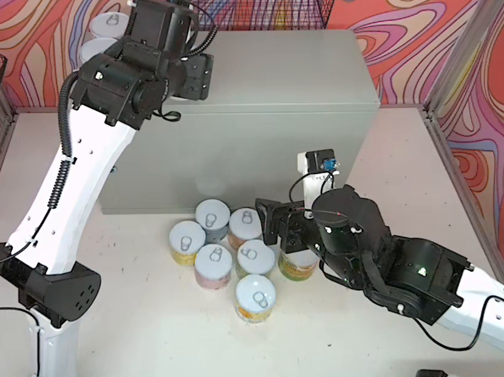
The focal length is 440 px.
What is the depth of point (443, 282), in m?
0.48
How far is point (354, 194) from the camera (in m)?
0.51
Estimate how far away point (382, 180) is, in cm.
108.6
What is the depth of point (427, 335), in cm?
45.4
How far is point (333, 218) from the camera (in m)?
0.49
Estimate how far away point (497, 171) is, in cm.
102.3
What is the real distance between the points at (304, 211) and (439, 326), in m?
0.20
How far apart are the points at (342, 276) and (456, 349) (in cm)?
14.4
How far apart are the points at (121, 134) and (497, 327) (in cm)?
43.4
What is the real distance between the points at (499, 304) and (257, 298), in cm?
44.3
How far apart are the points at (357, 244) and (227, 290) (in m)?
0.46
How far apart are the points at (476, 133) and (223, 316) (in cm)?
77.2
